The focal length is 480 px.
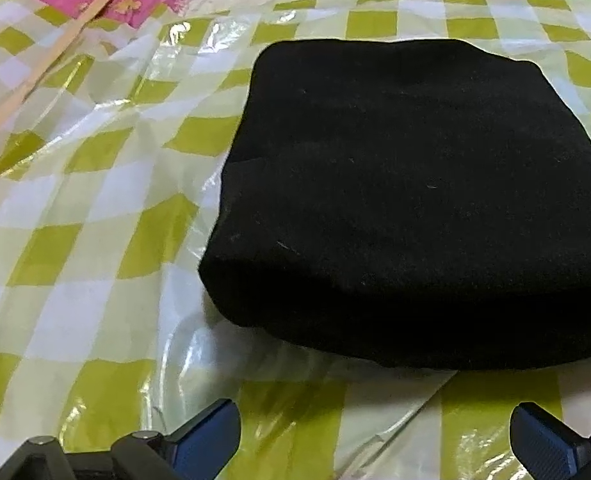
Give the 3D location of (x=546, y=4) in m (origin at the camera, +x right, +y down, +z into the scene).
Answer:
(0.300, -0.311, 0.494)

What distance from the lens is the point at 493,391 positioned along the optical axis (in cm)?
18.6

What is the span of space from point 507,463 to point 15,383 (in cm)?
26.7

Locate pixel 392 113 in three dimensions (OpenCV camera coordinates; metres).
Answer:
(0.049, -0.067, 0.242)

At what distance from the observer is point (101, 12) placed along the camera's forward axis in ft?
2.268

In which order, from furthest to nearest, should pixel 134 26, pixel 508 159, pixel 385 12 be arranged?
pixel 134 26 → pixel 385 12 → pixel 508 159

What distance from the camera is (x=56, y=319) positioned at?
26.9cm

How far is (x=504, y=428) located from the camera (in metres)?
0.172

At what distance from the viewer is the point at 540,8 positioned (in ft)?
1.592

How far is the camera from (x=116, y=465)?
0.085 meters

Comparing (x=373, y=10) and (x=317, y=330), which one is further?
(x=373, y=10)

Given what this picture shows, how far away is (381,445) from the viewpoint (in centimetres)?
18.0

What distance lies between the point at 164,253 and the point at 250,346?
8.5 cm

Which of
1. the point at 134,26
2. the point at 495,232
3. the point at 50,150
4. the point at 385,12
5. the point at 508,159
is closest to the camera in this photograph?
the point at 495,232

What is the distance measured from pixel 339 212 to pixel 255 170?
0.047 meters

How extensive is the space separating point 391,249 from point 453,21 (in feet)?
1.359

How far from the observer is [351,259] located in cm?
16.6

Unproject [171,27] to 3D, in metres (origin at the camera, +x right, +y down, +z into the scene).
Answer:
(-0.154, -0.253, 0.518)

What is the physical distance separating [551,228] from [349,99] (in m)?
0.130

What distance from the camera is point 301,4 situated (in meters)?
0.582

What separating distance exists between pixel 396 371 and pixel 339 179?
0.087 m

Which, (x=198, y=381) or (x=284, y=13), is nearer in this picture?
(x=198, y=381)

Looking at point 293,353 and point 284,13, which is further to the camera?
point 284,13
